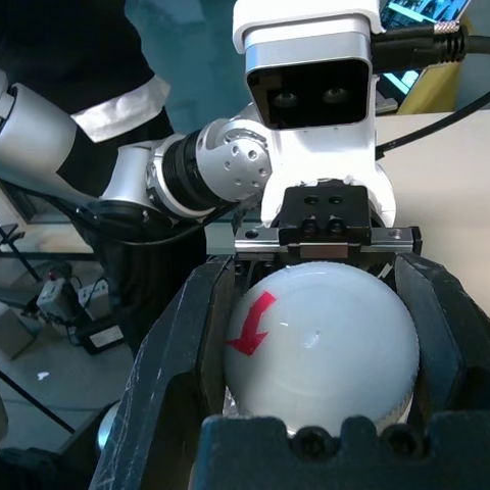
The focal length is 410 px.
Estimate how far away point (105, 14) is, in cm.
73.9
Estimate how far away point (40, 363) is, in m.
1.399
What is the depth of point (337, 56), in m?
0.150
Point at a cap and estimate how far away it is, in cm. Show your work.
Position in the image: (321, 342)
Endpoints: (226, 339), (419, 357)
Apparent size = √((419 - 226)² + (357 - 339)²) = 194 px
True size ≈ 4.9 cm
Depth = focal length × true size / apparent size = 410 × 4.9 / 194 = 10.4 cm
